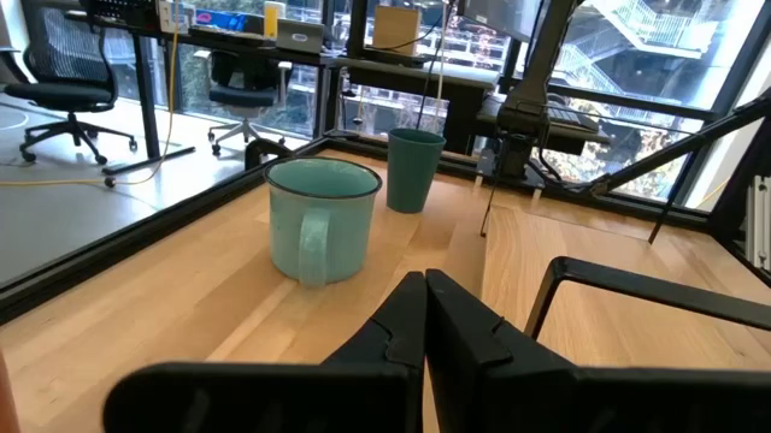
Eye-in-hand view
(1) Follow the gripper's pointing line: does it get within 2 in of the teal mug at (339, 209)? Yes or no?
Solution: No.
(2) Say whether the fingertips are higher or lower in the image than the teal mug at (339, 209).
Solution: Lower.
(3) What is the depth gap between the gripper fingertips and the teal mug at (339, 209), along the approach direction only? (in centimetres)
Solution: About 22.6 cm.
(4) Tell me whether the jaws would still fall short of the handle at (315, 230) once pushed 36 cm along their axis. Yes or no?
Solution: No.
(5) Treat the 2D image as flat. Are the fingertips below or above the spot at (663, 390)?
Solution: Above.
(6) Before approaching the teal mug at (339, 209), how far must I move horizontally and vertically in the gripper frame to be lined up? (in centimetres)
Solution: 5.4 cm to the left and 5.2 cm down.
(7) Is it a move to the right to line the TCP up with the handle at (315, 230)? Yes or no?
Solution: No.
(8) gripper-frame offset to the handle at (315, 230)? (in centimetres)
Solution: 7.3 cm to the left, 6.3 cm down and 20.7 cm forward.
